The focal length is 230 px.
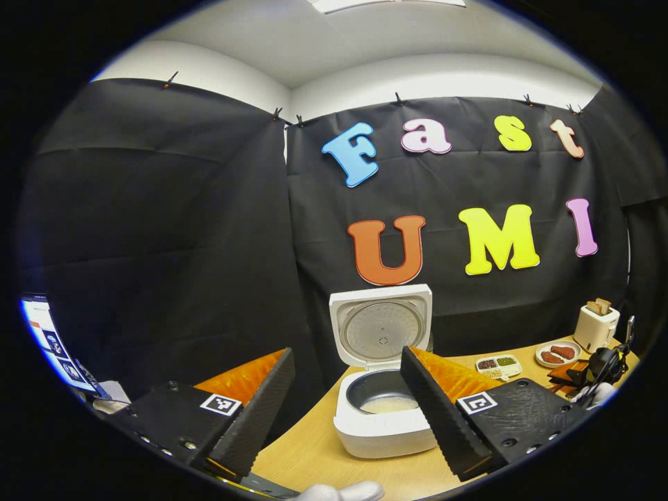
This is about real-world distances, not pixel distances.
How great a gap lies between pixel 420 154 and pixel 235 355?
3.782 feet

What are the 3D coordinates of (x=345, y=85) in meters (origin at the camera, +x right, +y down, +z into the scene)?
(0.047, -1.440, 1.250)

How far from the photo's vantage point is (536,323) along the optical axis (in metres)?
0.577

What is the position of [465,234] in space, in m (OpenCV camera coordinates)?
(0.492, -0.072, 0.726)

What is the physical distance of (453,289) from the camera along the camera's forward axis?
0.725 metres

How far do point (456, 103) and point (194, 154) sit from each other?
1165mm

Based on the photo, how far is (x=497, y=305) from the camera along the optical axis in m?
0.647

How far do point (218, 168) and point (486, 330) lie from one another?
48.15 inches

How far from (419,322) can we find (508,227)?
0.579m

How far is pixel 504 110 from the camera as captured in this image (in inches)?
24.42

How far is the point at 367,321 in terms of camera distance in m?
0.474

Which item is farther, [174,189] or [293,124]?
[293,124]

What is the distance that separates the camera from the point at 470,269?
2.316 ft

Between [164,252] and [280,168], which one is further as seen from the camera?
[280,168]

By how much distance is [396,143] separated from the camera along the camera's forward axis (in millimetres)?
856

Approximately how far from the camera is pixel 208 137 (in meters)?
0.627

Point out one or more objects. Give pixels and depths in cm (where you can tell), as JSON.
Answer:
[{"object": "white rice cooker", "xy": [377, 418], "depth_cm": 28.5}, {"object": "toaster", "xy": [596, 328]}]

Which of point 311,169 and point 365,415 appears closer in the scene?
point 365,415
